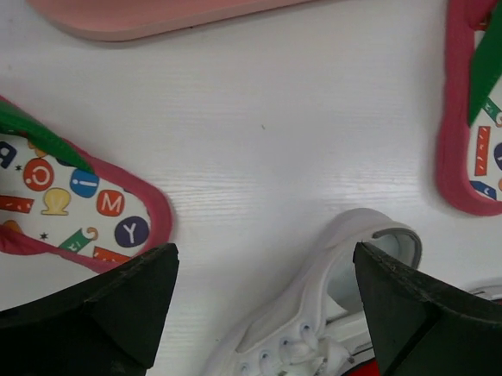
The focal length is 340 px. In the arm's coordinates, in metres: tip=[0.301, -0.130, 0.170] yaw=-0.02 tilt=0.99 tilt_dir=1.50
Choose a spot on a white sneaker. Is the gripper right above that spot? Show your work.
White sneaker: pixel (277, 361)
Going straight down, the gripper lands at: (257, 246)
Offset right in the image ≈ 0.013 m
Offset up in the image ≈ -0.080 m
Image right, in the arm's axes = (cos(yaw), sin(yaw)) = (cos(-0.02), sin(-0.02)) = (1.000, -0.020)
Image up, in the arm's axes = (-sin(yaw), cos(yaw)) = (0.020, 1.000)
Move = offset right × image right + offset up × image up = 0.013 × (1.000, -0.020) + (-0.080) × (0.020, 1.000) = (0.011, -0.080) m
Target = tip + move = (0.301, -0.130) + (0.011, -0.080) = (0.312, -0.210) m
Length of the move = √(0.011² + (-0.080)²) = 0.081 m
Lined up (within 0.02 m)? 0.081 ≥ 0.02, so no
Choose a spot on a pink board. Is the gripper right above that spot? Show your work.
Pink board: pixel (109, 21)
Going straight down, the gripper lands at: (257, 246)
Offset right in the image ≈ -0.125 m
Offset up in the image ≈ 0.188 m
Image right, in the arm's axes = (cos(yaw), sin(yaw)) = (cos(-0.02), sin(-0.02)) = (1.000, -0.020)
Image up, in the arm's axes = (-sin(yaw), cos(yaw)) = (0.020, 1.000)
Move = offset right × image right + offset up × image up = -0.125 × (1.000, -0.020) + 0.188 × (0.020, 1.000) = (-0.121, 0.191) m
Target = tip + move = (0.301, -0.130) + (-0.121, 0.191) = (0.180, 0.061) m
Length of the move = √((-0.121)² + 0.191²) = 0.226 m
Lined up (within 0.02 m)? 0.226 ≥ 0.02, so no
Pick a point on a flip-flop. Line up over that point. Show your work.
Flip-flop: pixel (72, 206)
Going straight down, the gripper lands at: (257, 246)
Offset right in the image ≈ -0.146 m
Offset up in the image ≈ 0.032 m
Image right, in the arm's axes = (cos(yaw), sin(yaw)) = (cos(-0.02), sin(-0.02)) = (1.000, -0.020)
Image up, in the arm's axes = (-sin(yaw), cos(yaw)) = (0.020, 1.000)
Move = offset right × image right + offset up × image up = -0.146 × (1.000, -0.020) + 0.032 × (0.020, 1.000) = (-0.145, 0.035) m
Target = tip + move = (0.301, -0.130) + (-0.145, 0.035) = (0.156, -0.095) m
Length of the move = √((-0.145)² + 0.035²) = 0.149 m
Lined up before the move (within 0.02 m)? 0.149 ≥ 0.02, so no
